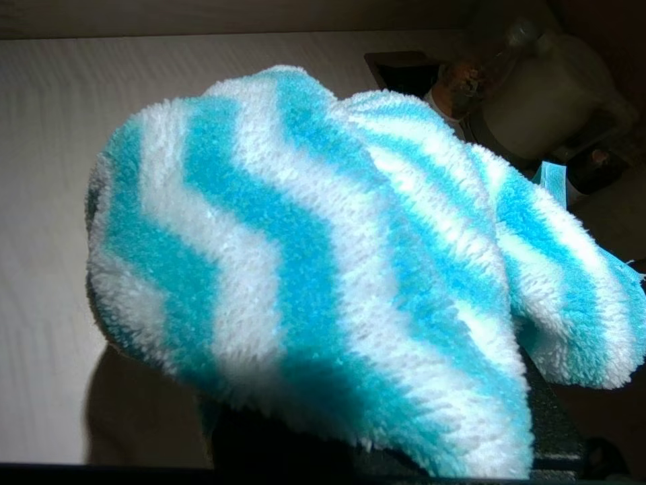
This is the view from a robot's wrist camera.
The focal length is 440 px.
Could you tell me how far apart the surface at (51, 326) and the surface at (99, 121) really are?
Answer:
approx 234 millimetres
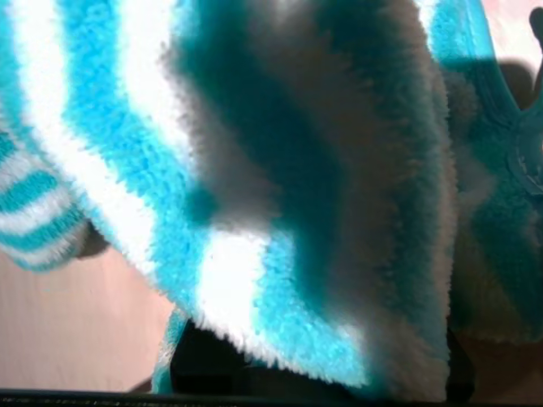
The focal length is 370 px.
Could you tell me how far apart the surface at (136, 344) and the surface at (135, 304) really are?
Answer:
approx 19 millimetres
